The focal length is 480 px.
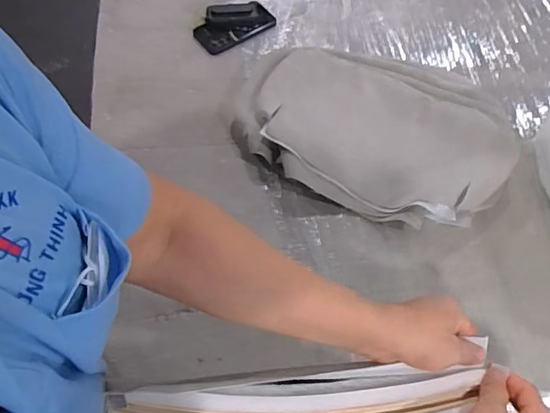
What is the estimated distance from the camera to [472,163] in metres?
0.805

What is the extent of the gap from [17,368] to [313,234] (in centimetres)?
56.8

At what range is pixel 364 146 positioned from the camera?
33.55 inches

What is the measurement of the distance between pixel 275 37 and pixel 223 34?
104mm

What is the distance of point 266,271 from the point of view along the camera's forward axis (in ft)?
1.402

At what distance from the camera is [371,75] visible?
92.5 cm

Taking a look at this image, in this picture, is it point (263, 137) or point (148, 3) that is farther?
point (148, 3)

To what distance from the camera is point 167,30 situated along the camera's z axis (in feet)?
3.124

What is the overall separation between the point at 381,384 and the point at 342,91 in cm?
57.8

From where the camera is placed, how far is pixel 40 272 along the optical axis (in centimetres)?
27.2

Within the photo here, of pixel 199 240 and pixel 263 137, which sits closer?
pixel 199 240

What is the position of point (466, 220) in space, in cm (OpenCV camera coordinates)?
(32.3, 2.4, 80.3)

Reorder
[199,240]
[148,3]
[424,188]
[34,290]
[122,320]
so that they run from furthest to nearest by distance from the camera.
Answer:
[148,3]
[424,188]
[122,320]
[199,240]
[34,290]

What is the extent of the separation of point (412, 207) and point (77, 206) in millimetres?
582

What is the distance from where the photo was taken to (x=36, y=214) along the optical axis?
265 millimetres

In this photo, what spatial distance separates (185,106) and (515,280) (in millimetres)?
648

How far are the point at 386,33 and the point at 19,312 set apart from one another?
3.099 feet

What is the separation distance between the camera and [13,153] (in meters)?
0.254

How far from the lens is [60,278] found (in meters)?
0.287

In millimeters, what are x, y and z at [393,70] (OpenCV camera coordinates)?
(230, -264, 926)

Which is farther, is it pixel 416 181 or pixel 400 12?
pixel 400 12

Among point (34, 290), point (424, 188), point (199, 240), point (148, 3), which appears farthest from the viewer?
point (148, 3)

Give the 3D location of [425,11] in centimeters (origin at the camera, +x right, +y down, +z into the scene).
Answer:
(33.6, -43.4, 106.0)
